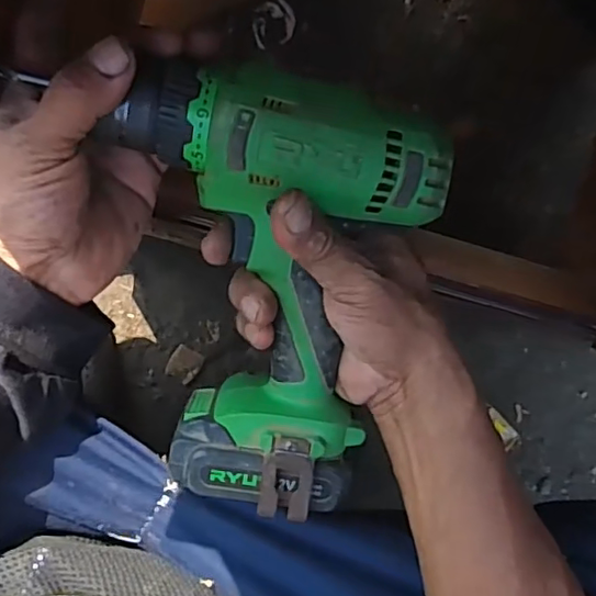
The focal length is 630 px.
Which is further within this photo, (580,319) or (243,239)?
(580,319)

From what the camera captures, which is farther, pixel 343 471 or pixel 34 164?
pixel 343 471

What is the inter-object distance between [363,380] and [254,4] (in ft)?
1.633

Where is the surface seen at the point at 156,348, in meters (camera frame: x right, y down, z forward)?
(-0.150, 0.054, 0.669)

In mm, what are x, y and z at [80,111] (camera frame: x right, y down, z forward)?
(-87, -74, 257)

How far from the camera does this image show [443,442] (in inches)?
11.91

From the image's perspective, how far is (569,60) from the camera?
0.669 meters

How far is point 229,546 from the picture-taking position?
1.140ft

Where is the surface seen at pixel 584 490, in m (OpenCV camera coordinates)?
(0.324, 0.217, 0.701)

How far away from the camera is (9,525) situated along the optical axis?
0.350 m

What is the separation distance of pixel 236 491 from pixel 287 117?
7.18 inches

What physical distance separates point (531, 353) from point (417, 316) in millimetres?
465

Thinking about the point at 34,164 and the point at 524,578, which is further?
the point at 524,578

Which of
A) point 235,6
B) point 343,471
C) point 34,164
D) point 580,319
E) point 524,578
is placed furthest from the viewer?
point 235,6

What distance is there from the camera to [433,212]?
289 millimetres

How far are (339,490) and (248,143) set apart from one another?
0.573 feet

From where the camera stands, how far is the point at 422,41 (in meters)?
0.694

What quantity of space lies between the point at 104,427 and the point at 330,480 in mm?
128

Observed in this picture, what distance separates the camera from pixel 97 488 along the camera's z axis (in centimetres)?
34.2

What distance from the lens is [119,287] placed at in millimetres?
665

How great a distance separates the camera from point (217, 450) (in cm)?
31.6

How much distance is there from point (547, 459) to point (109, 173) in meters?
0.599

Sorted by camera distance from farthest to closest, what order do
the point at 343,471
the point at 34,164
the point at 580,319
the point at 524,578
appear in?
the point at 580,319
the point at 343,471
the point at 524,578
the point at 34,164
